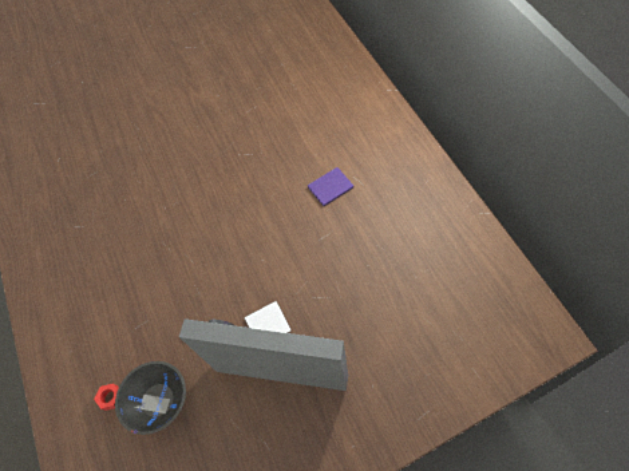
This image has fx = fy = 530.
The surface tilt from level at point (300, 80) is 0 degrees.
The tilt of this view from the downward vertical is 27 degrees.
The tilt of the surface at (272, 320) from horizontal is 0 degrees.
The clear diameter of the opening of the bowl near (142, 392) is 9.3 centimetres.
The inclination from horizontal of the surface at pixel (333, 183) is 0 degrees.
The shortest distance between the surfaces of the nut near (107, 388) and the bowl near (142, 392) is 1.5 centimetres.
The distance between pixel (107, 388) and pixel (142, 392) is 5.1 centimetres.
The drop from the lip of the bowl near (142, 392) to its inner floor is 2.9 centimetres.
